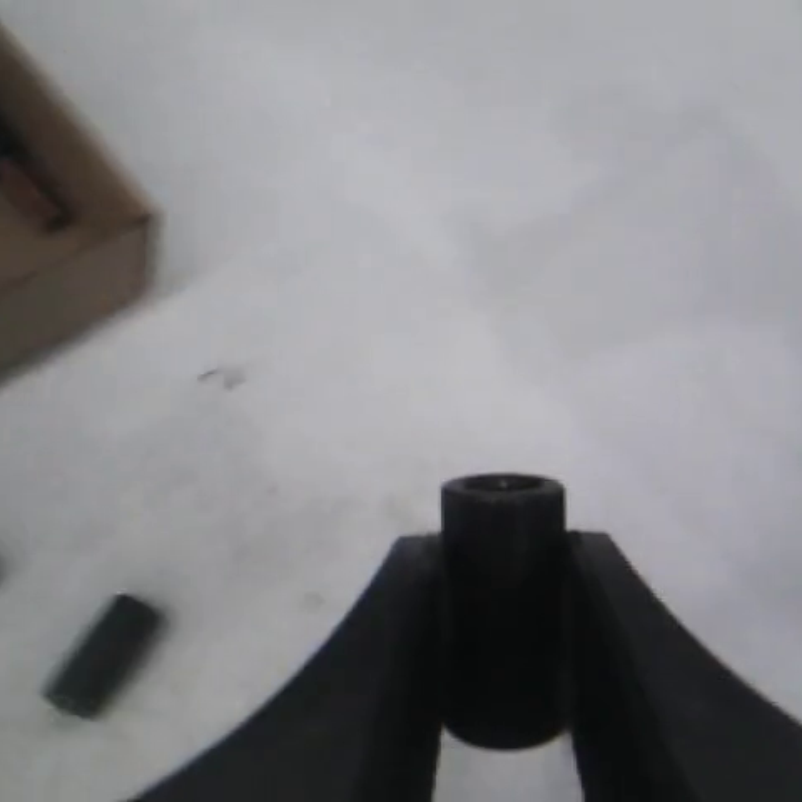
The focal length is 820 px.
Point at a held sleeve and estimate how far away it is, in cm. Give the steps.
Location: (503, 503)
Edge pixels: (505, 473), (505, 749)
Span in the image = 749 − 473 = 276 px
Physical span ≈ 3.8 cm
Depth = focal length × physical span ÷ span in the image = 820 × 3.8 ÷ 276 = 11.3 cm
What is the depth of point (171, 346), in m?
0.302
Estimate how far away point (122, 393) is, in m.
0.289
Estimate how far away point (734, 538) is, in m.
0.363
